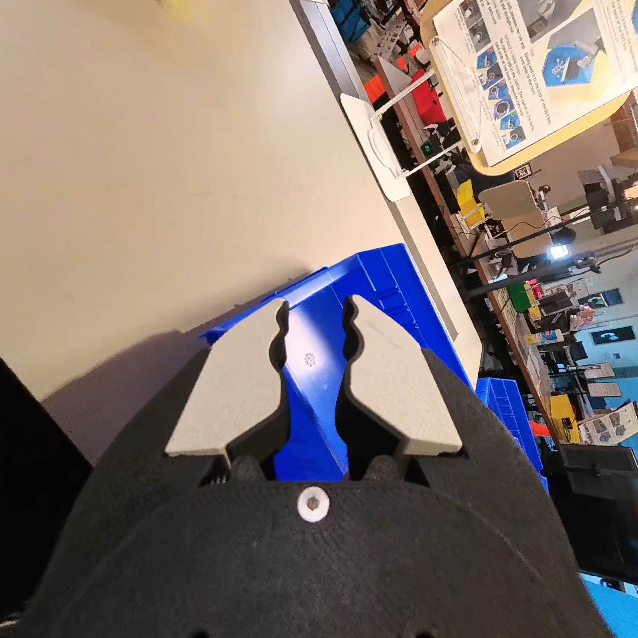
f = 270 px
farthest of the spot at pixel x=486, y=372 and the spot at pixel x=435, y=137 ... The spot at pixel x=486, y=372.
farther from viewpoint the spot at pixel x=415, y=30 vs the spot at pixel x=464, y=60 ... The spot at pixel x=415, y=30.
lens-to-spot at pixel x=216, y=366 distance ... 0.09m.
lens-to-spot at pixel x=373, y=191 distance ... 0.52m.
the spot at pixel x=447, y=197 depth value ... 1.61m.
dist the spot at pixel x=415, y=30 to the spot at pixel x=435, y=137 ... 3.38m.
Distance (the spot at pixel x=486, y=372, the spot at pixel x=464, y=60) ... 2.26m.
